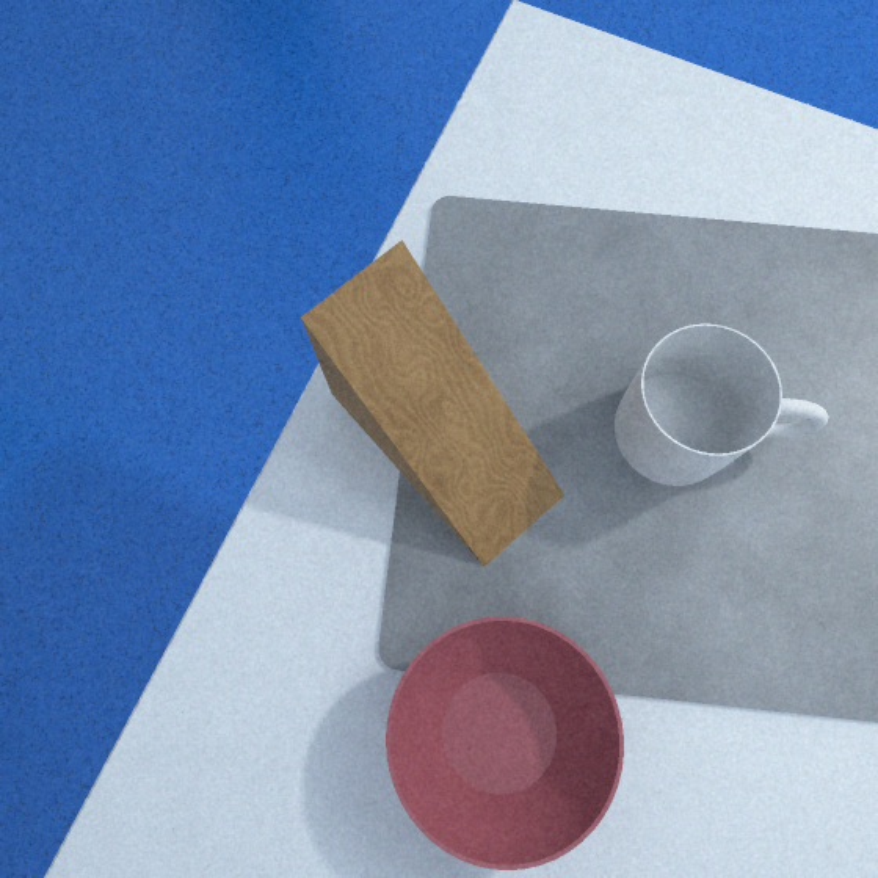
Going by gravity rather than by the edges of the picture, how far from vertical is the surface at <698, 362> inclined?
1°
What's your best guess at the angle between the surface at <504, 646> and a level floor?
51°
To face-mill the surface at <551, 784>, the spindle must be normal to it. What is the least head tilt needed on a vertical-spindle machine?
45°
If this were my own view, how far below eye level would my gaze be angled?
74°
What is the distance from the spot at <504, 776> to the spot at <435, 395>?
9.3 inches
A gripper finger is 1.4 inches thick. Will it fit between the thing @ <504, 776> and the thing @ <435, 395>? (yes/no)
Yes
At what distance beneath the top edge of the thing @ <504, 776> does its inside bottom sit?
1.7 inches
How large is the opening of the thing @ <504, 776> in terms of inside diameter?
5.1 inches
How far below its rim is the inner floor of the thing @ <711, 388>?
3.2 inches
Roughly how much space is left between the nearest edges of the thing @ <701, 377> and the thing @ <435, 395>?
2.0 inches
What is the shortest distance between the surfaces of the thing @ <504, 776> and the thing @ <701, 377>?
5.0 inches
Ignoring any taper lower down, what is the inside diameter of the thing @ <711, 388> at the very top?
3.2 inches
